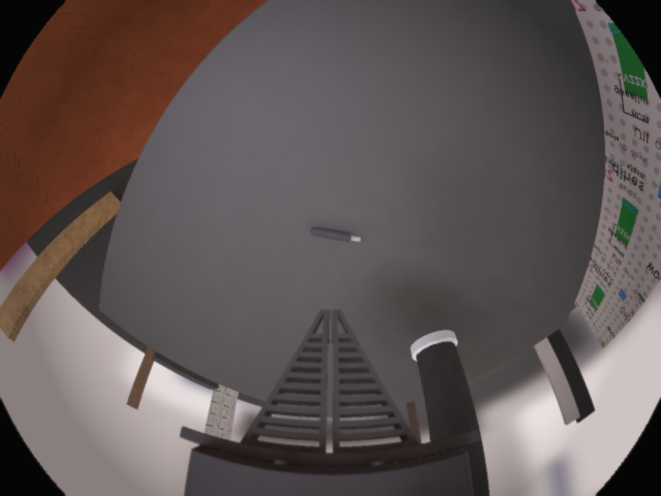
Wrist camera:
Q1. Okay, the spot at (283, 32) versus the plug at (334, 235): which one's closer to the camera?
A1. the spot at (283, 32)

Q2. What distance is there between the spot at (283, 32) and the plug at (334, 235)?
A2. 18.1cm

Q3. Work out how far the spot at (243, 213) is from the camera's viewpoint.
A3. 20.3cm

Q4. From where the camera sits, does the spot at (268, 240) lie nearer than the spot at (352, 55)?
A4. no

